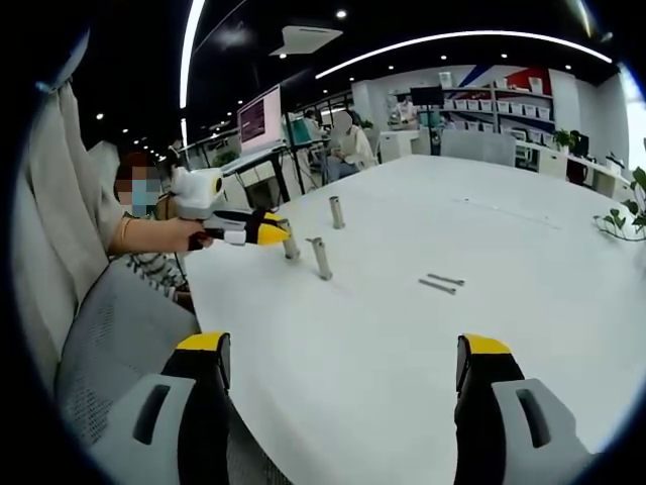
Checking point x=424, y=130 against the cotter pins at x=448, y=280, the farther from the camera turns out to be point x=424, y=130.
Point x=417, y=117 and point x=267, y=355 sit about 4.80 meters from each other.
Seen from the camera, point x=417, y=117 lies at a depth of 3.68 meters.
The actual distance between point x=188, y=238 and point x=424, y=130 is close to 4.32 meters.
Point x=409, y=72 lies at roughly 4.08 meters from the camera.
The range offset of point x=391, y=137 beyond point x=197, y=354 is 3.05 meters.
